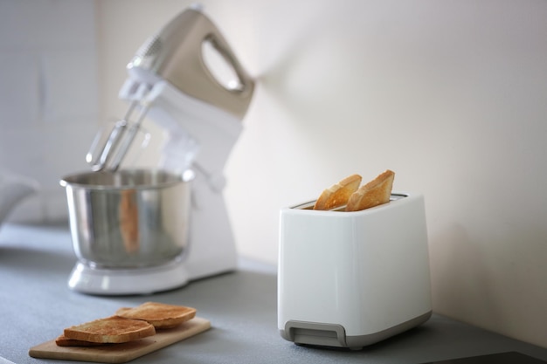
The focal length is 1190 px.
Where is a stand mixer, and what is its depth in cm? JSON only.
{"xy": [186, 147], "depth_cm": 190.4}
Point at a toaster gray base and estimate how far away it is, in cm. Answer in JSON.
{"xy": [339, 333], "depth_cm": 149.2}
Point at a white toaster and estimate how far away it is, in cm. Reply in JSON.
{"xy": [353, 273], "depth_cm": 147.9}
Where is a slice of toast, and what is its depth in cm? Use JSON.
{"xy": [110, 330], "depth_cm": 153.3}
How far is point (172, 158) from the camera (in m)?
1.924
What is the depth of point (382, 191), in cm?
153.8
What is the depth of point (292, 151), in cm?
194.9
